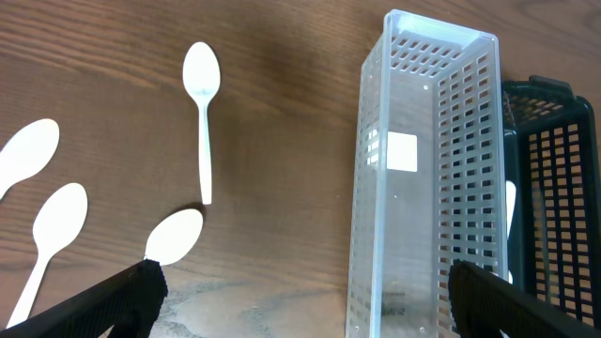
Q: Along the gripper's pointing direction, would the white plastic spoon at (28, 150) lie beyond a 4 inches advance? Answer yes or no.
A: Yes.
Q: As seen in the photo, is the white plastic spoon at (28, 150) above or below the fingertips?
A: Above.
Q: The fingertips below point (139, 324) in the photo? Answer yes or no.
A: No.
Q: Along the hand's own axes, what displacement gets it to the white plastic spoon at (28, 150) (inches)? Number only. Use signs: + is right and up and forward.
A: (-10.0, -1.4, 7.4)
